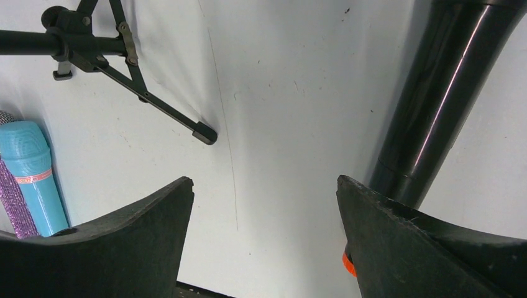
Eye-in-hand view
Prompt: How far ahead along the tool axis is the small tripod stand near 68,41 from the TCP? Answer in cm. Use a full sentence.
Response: Along the gripper's pointing direction, the small tripod stand lies ahead of the fingertips by 9.0 cm.

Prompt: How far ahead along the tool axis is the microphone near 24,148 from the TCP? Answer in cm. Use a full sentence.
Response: Along the gripper's pointing direction, the microphone near 24,148 lies ahead of the fingertips by 11.7 cm.

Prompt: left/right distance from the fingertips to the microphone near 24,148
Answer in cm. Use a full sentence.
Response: The arm's lateral step to align the jaws with the microphone near 24,148 is 28.5 cm to the left.

